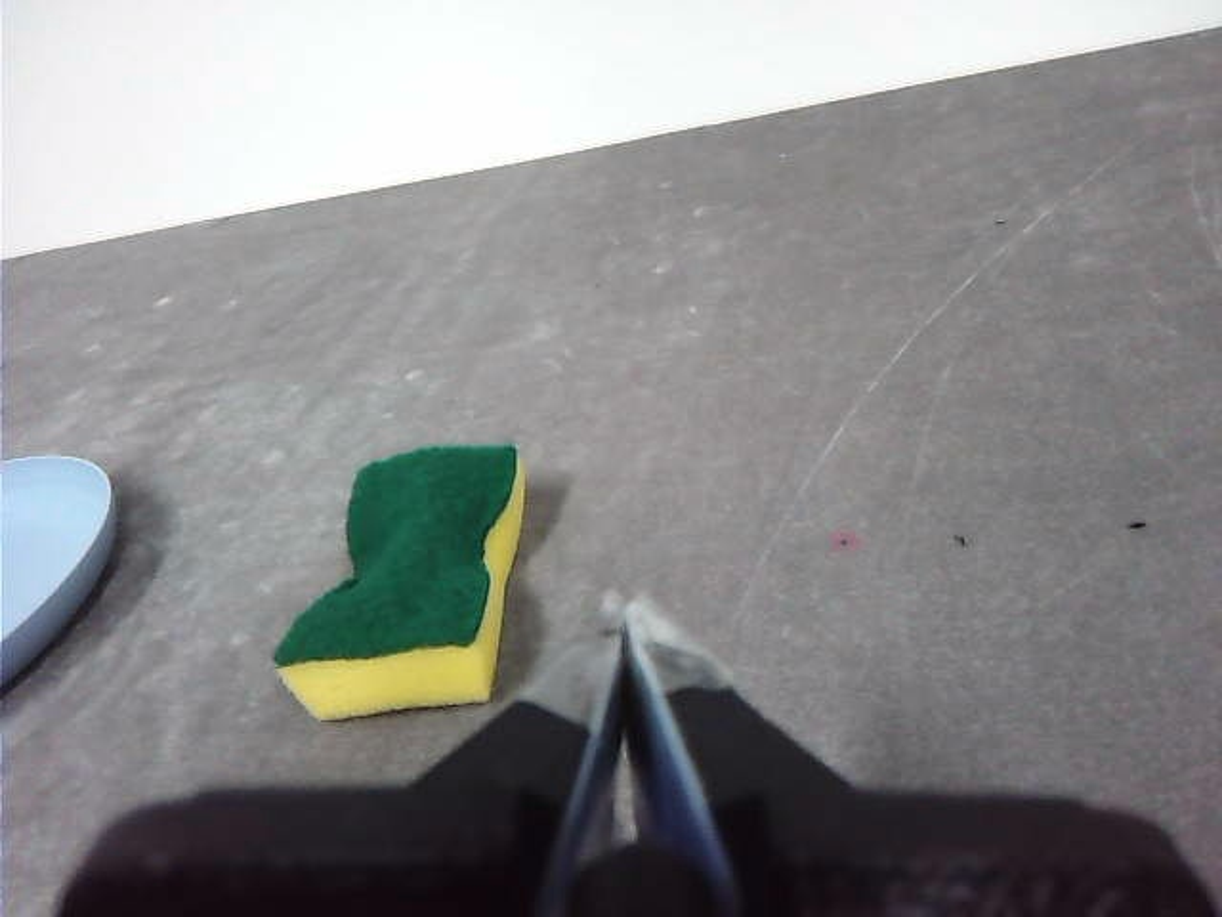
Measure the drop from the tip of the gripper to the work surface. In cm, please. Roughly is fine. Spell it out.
eleven centimetres
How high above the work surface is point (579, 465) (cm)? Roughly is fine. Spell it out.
zero centimetres
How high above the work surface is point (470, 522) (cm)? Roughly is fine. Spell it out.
three centimetres
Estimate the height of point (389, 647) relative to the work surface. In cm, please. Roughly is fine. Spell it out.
three centimetres
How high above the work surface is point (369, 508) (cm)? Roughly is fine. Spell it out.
three centimetres
